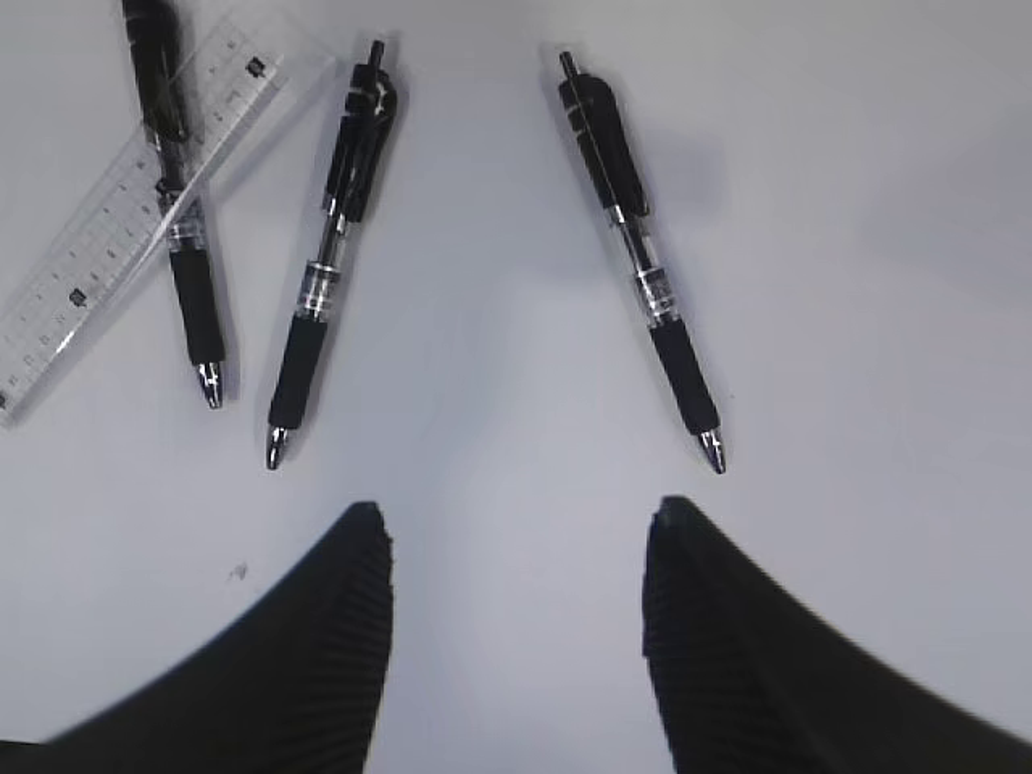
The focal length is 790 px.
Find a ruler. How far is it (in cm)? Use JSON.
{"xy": [231, 79], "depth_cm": 25.4}
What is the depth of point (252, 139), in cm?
26.9
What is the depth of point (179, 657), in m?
0.29
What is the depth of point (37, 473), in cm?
28.5
